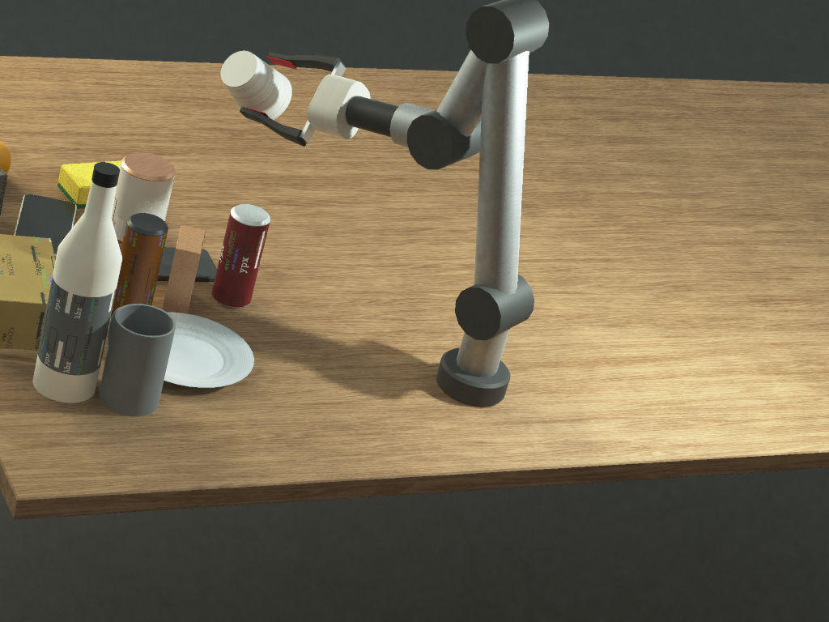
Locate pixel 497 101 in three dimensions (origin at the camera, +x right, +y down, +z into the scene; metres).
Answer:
(0.102, -0.257, 2.812)

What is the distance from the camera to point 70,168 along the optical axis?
124.94 inches

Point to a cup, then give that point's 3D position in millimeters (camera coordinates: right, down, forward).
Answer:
(256,84), at (-210, -300, 3035)

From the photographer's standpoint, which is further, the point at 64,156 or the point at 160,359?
the point at 64,156

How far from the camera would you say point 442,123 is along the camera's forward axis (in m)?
2.859

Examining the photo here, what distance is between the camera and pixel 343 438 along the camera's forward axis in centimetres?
282.2

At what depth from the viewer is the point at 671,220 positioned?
3.576m

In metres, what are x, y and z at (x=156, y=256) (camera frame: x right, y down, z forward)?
(-0.326, -0.069, 2.894)

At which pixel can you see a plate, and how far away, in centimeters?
[206,354], 290.4 centimeters

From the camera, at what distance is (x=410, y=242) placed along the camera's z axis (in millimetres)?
3303

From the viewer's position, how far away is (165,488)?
8.665 feet

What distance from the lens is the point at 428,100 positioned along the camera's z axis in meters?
3.743

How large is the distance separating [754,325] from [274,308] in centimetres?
74.2

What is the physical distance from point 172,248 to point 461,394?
1.514 feet

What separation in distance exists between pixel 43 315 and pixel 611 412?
2.502 feet

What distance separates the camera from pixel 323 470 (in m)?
2.750

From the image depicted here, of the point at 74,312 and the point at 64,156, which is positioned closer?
the point at 74,312

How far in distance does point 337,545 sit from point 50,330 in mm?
1376

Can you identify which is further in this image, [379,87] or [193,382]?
[379,87]
